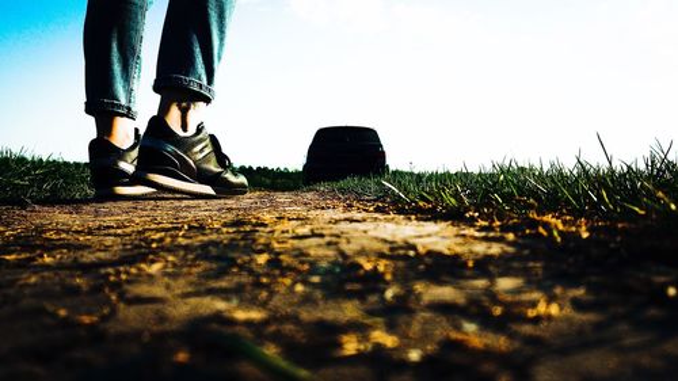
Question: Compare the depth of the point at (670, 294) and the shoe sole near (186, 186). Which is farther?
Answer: the shoe sole near (186, 186)

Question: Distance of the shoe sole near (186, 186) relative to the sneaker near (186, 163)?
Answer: roughly 0.05 m

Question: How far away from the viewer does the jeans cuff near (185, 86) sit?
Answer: roughly 1.50 m

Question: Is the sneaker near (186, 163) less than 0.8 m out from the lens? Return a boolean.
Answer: false

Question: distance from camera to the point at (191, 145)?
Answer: roughly 1.62 m

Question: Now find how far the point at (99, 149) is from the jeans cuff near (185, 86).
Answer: roughly 0.29 m

